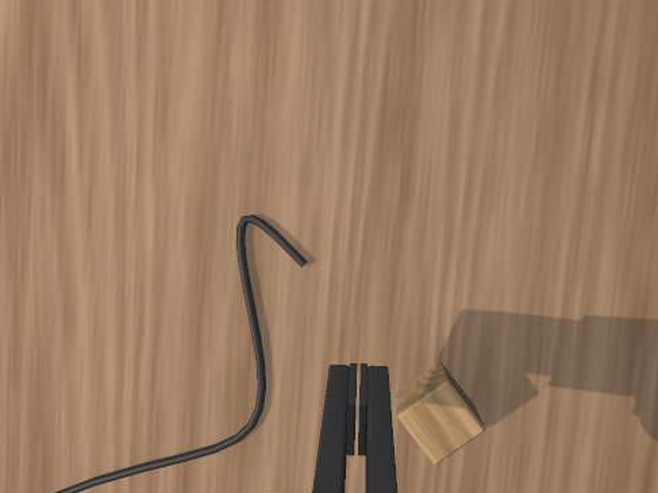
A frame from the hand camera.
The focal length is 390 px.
Question: Is the spot at (284,485) or is the cube at (438,413) the farther one from the camera?
Answer: The spot at (284,485)

Question: For this image, is the spot at (34,7) less than 30 cm away from the camera?
Answer: Yes

Question: Can you tell how far the spot at (362,66) is from the camera? In centimetres, please.
Answer: Approximately 16.5 cm

Question: Estimate the real-world distance between the cube at (438,413) and the spot at (102,384). In centimetres, please.
Answer: Approximately 15.1 cm

Question: how far away is the spot at (34,7) from the spot at (91,419)
In centimetres, please.
Answer: Approximately 18.4 cm

Question: camera to the spot at (102,384) distance pls
In centimetres, please.
Answer: Approximately 18.8 cm

Question: Please tell me the depth of the spot at (207,426) as seen from the camera. In centimetres, please.
Answer: Approximately 18.1 cm

Question: depth of the spot at (91,419)
In centimetres, please.
Answer: Approximately 19.0 cm

